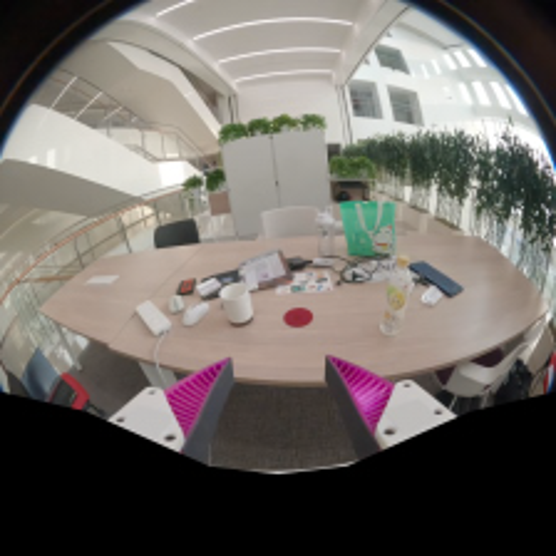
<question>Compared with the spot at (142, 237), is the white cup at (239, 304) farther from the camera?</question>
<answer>Nope.</answer>
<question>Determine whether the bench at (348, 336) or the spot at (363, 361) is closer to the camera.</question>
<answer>The spot at (363, 361).</answer>
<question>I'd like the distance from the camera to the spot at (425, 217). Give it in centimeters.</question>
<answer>~278.2 cm.</answer>
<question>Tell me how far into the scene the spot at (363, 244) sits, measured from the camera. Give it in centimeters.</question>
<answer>~95.3 cm.</answer>
